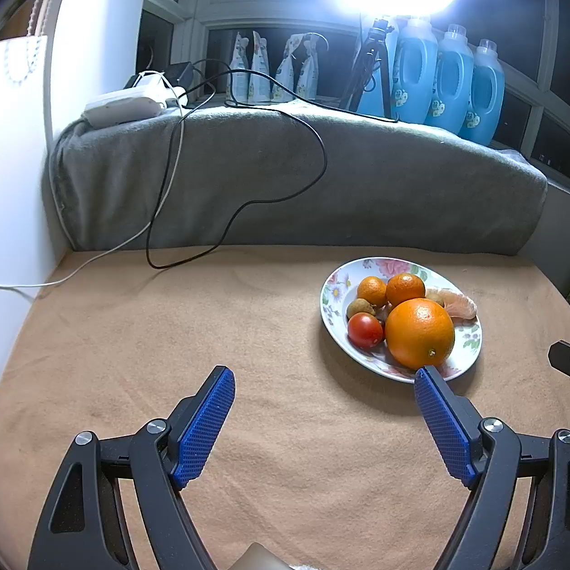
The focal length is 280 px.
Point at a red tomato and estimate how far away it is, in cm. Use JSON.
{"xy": [364, 328], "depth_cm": 24.5}
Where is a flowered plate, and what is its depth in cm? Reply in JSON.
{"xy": [339, 289], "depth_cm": 30.2}
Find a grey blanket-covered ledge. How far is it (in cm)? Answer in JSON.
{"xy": [399, 184], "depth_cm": 35.6}
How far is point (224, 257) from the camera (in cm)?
35.7
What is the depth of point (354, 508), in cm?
15.4
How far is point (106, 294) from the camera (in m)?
0.273
